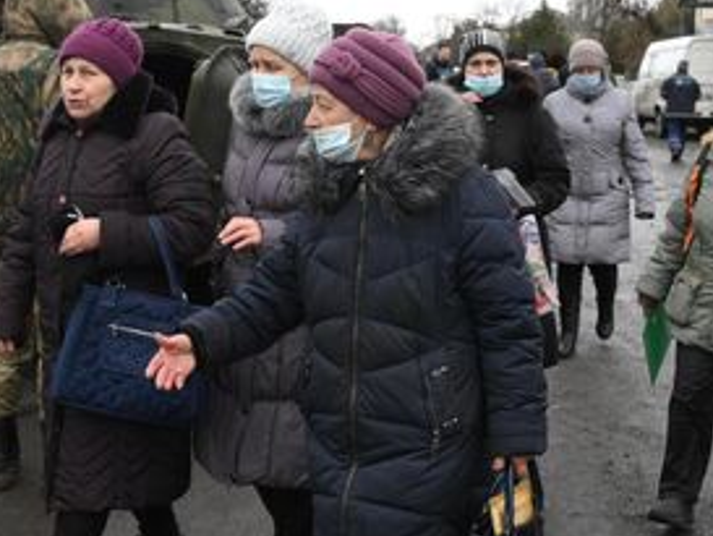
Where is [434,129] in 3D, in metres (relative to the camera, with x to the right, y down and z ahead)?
(0.17, -0.30, 2.79)

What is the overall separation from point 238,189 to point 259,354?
1.97 feet

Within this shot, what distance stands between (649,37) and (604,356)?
44.7 m

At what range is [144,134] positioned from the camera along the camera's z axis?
3582mm

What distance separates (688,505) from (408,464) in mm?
2076

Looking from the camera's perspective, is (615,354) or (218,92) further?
(615,354)

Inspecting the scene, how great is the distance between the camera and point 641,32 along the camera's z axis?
50.1 meters

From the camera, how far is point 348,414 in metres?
2.81

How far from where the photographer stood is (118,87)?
3523 mm

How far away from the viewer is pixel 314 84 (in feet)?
9.46

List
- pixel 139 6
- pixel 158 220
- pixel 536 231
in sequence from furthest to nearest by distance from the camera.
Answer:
pixel 139 6
pixel 536 231
pixel 158 220

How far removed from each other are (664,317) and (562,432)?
1.16 metres

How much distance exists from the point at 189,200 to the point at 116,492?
2.72 feet

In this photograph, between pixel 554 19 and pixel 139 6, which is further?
pixel 554 19

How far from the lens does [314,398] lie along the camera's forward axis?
113 inches

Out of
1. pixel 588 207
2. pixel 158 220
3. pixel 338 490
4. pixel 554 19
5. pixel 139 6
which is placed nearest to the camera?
pixel 338 490

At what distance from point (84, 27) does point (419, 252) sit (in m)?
1.31

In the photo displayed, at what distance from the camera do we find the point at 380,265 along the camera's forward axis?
2.78 m

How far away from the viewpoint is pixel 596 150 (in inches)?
273

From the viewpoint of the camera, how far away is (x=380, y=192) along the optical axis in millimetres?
2774

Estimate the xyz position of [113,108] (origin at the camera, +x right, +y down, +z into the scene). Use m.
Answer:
(-0.68, -0.45, 3.54)

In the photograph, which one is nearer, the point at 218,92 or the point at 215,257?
the point at 215,257

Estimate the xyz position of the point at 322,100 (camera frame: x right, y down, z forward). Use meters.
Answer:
(-0.08, -0.38, 2.88)
